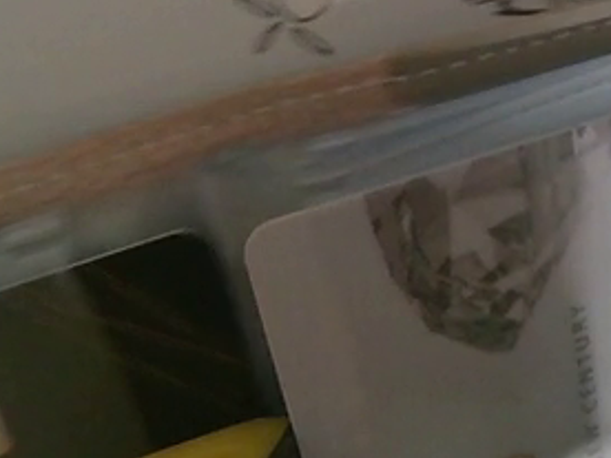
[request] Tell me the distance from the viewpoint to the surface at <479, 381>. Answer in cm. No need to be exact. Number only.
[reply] 9
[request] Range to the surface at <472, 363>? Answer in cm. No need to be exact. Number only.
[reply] 9
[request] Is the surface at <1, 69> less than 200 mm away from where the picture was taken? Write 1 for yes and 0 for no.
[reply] 1
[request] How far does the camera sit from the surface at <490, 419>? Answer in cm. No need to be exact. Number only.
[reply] 9
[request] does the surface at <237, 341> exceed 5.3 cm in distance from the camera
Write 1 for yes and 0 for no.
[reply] 1
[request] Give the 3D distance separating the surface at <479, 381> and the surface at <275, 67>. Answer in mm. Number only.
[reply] 40
